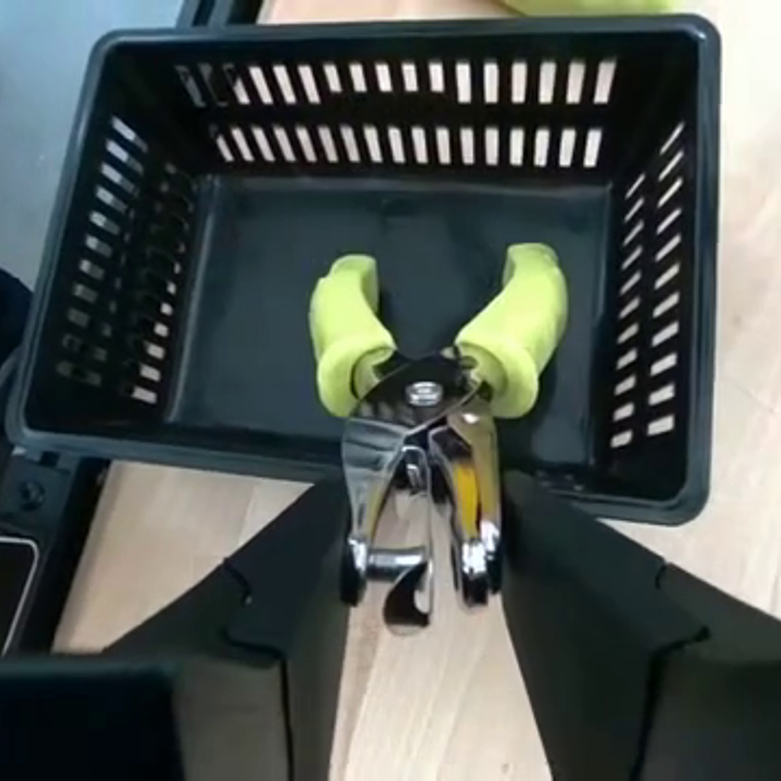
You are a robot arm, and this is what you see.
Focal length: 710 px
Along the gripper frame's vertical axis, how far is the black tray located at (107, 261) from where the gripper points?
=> Up 20 millimeters
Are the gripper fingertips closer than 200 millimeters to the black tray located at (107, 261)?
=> Yep
